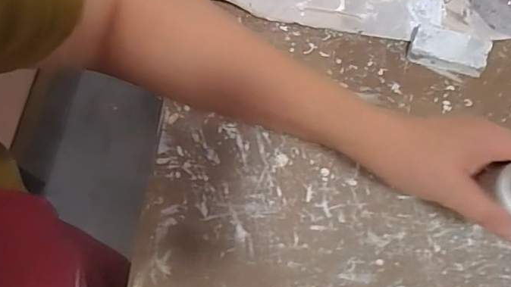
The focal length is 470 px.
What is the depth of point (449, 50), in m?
0.453
